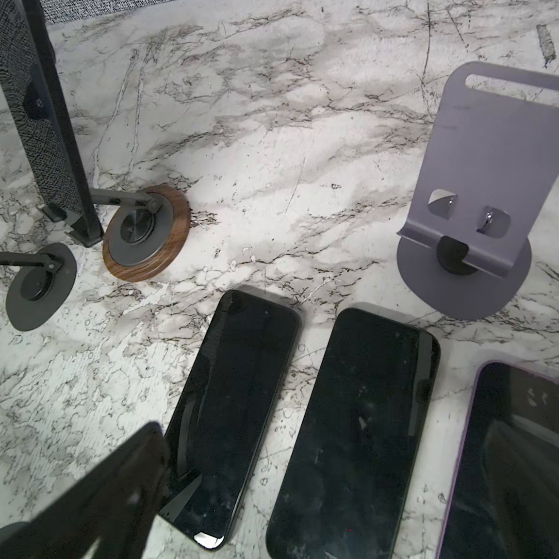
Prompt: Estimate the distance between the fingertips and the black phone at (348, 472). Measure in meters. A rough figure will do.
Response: 0.12

